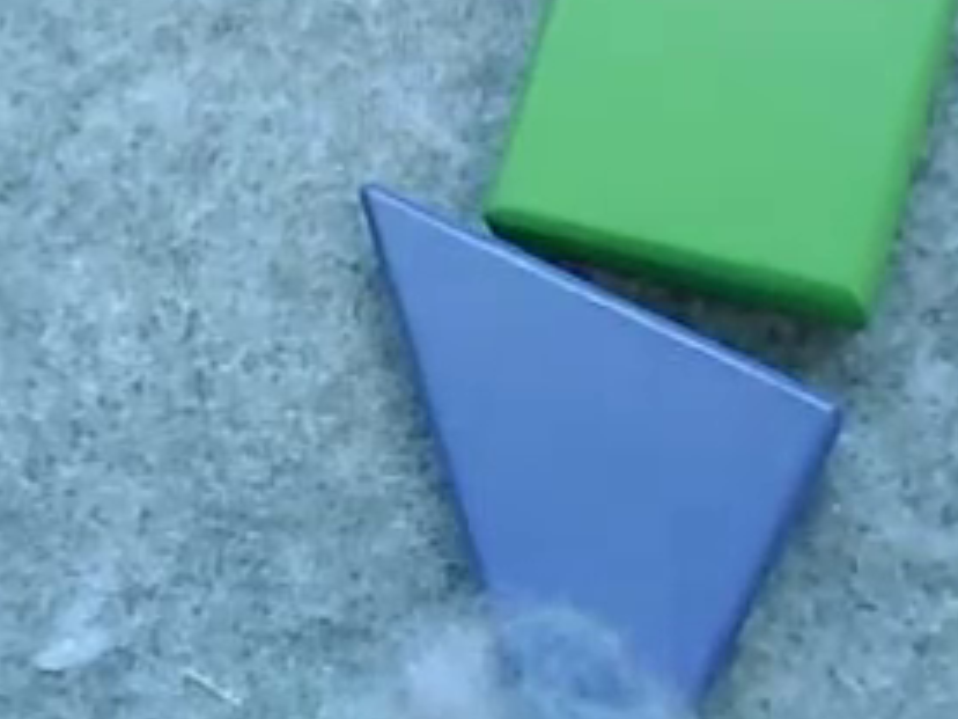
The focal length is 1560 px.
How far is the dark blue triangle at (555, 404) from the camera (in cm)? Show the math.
Physical size: about 2.6 cm
Edge pixels: (474, 569), (610, 295)
Size in pixels = sqrt((610 - 474)^2 + (569 - 295)^2) = 306 px
Distance from the camera = focal length * physical size / size in pixels = 1560 * 2.6 / 306 = 13.3 cm
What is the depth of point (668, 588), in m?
0.129
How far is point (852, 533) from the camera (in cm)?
13.6
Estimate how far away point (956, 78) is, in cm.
14.1
